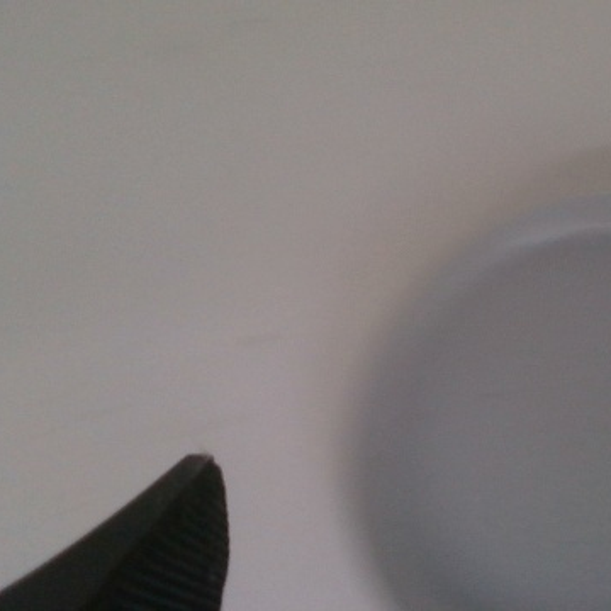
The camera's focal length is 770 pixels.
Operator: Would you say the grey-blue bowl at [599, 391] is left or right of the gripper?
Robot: right
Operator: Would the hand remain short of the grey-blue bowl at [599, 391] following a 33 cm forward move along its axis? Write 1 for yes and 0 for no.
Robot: 0
